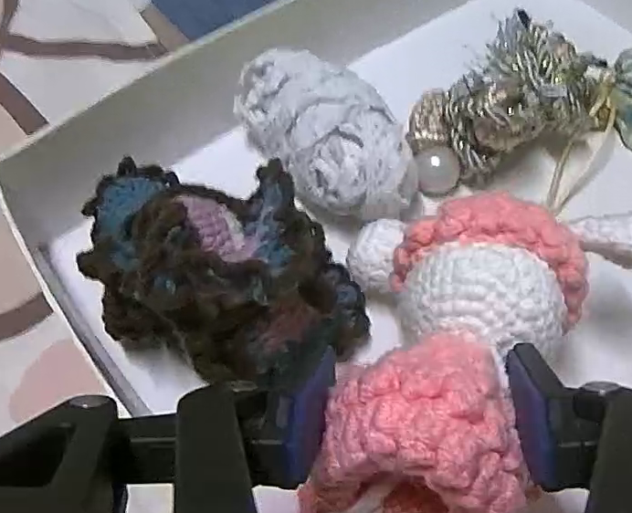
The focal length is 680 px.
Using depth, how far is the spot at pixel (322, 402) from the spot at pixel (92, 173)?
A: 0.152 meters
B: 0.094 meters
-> A
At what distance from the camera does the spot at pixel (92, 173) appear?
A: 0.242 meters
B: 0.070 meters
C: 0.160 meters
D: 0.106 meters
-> A
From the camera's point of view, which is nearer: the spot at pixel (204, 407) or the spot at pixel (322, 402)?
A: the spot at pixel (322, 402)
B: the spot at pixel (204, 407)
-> B
